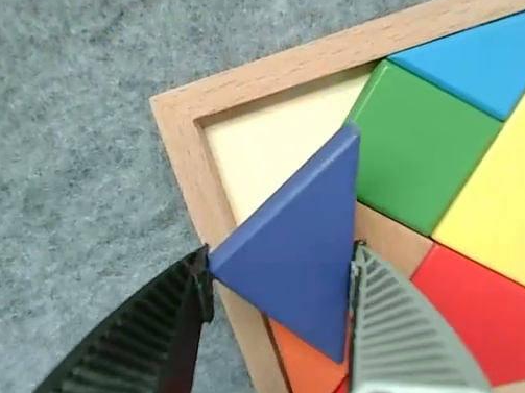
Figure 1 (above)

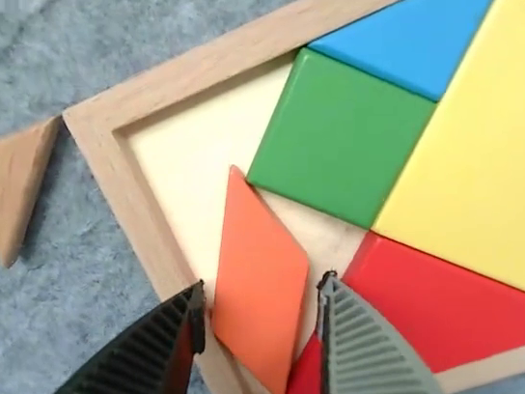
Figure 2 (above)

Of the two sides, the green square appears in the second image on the right.
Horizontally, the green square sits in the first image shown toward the right.
